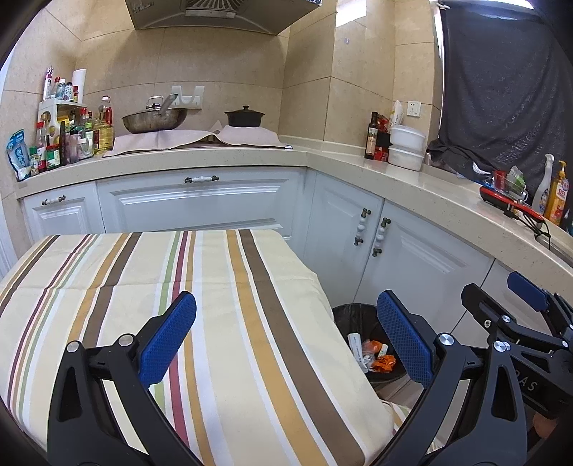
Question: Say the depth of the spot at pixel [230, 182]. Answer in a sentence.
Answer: Relative to the camera, the spot at pixel [230, 182] sits at a depth of 760 mm.

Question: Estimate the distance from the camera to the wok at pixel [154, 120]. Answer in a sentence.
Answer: The estimated depth of the wok at pixel [154, 120] from the camera is 670 mm.

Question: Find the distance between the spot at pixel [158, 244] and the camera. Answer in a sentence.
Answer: The spot at pixel [158, 244] sits 441 mm from the camera.

